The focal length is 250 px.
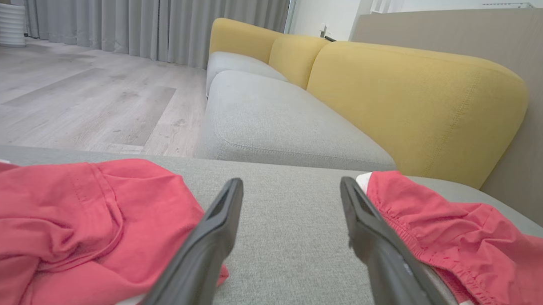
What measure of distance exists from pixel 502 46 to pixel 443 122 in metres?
0.45

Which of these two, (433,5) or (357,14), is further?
(357,14)

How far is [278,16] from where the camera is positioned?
3281 mm

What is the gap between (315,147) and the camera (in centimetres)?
63.9

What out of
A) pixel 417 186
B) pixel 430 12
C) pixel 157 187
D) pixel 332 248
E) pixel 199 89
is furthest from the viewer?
pixel 199 89

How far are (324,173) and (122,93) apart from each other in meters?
1.76

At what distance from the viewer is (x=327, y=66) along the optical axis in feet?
4.54

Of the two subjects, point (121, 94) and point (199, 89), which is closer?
point (121, 94)

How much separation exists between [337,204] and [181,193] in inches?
7.98

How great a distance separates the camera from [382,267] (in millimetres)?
66

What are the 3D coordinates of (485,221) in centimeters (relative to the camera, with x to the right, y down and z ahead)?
(26.6, 8.6, 27.4)

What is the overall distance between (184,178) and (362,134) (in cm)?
67.7

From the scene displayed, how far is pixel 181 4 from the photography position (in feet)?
9.91

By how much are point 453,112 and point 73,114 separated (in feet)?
5.37

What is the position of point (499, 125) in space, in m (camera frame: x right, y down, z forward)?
(0.659, -0.081, 0.648)

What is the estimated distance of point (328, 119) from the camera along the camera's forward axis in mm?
857

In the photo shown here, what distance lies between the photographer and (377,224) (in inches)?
3.02

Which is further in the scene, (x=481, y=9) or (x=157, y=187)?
(x=481, y=9)

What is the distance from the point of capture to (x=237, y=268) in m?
0.20

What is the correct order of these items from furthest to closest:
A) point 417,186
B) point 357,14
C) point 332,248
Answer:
point 357,14, point 417,186, point 332,248

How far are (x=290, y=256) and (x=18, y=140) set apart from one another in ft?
4.13

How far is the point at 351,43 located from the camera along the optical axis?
1.31 metres

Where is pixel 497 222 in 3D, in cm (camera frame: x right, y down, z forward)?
(27.0, 8.3, 26.1)
